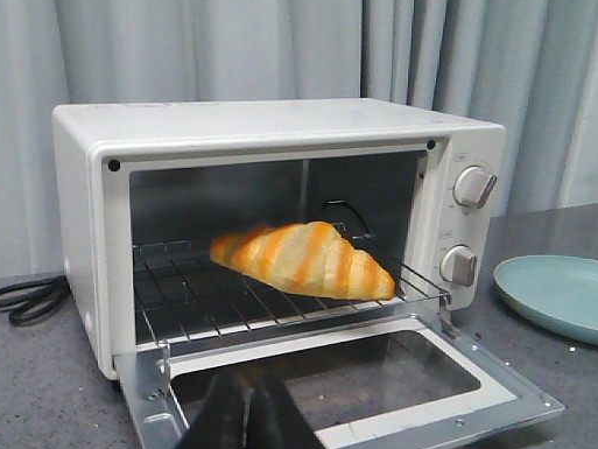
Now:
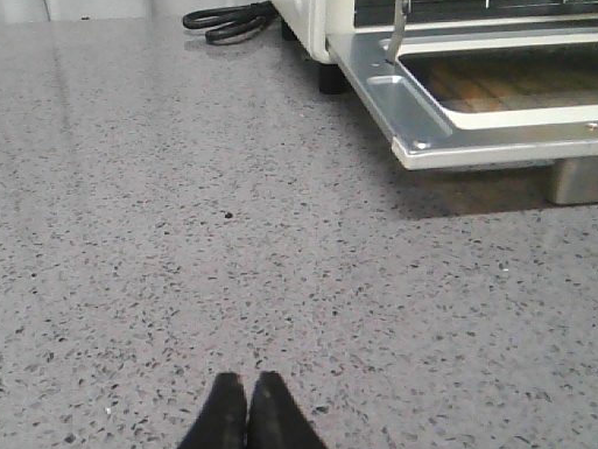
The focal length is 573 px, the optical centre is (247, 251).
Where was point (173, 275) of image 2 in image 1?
out of view
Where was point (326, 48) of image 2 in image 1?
[113, 368]
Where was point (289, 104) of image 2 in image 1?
[86, 409]
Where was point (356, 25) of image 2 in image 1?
[137, 341]
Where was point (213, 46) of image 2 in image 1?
[17, 327]
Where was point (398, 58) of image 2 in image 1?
[170, 385]
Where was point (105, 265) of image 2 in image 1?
out of view
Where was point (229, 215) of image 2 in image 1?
out of view
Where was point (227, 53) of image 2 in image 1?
[31, 337]
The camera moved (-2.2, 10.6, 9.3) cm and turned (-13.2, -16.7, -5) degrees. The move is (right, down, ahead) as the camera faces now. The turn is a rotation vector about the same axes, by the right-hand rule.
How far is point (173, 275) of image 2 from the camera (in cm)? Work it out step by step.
Same point in image 1: out of view, so can't triangulate
Depth ≈ 22.9 cm
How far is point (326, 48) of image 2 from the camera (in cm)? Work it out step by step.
Same point in image 1: (113, 368)
Lens distortion: small
With the camera's turn undone = (113, 368) rotated by (13.2, 16.7, 5) degrees = (280, 228)
Shift in y = 228 − 48 = 180 px
Pixels from centre = 228 − 251 = -23 px
Depth = (focal length × move down − pixels from centre × move ahead) ÷ shift = (573 × 10.6 − (-23) × 9.3) ÷ 180 = (6073.8 − (-213.9)) ÷ 180 = 6287.7 ÷ 180 = 34.9 cm
